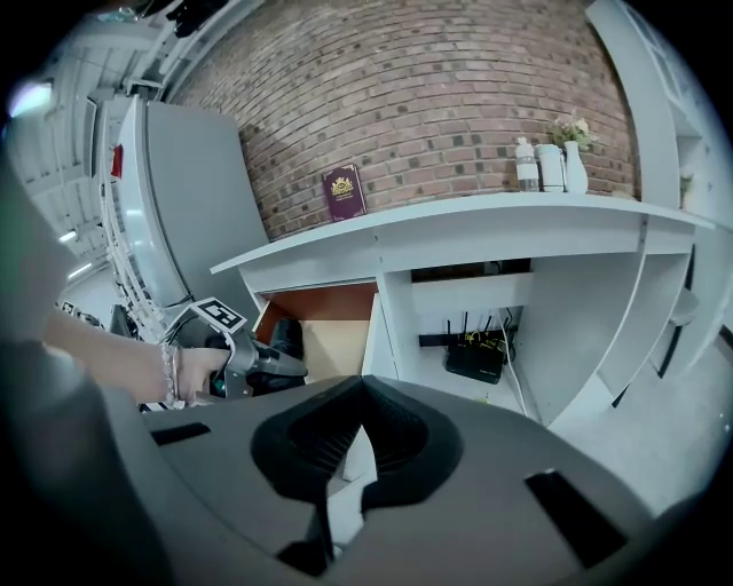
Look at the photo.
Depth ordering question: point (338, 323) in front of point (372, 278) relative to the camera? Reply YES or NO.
NO
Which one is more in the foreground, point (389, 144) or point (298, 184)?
point (389, 144)
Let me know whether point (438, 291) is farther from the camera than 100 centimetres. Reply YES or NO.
NO
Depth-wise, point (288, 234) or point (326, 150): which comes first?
point (326, 150)
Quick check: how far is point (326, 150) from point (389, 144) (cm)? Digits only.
27.9
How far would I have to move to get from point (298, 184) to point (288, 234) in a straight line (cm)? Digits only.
27.0
